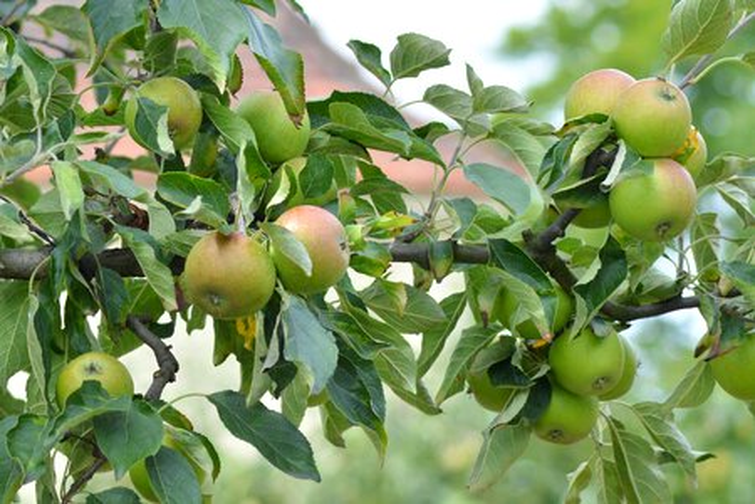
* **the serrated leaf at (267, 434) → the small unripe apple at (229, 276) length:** 0.16 m
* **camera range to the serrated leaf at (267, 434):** 1.49 m
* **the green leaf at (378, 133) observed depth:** 1.50 m
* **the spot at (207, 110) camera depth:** 1.50 m
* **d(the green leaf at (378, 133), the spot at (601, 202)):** 0.16 m
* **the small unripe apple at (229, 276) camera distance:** 1.36 m
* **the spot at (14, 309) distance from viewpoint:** 1.55 m
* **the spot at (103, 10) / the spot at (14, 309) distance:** 0.24 m
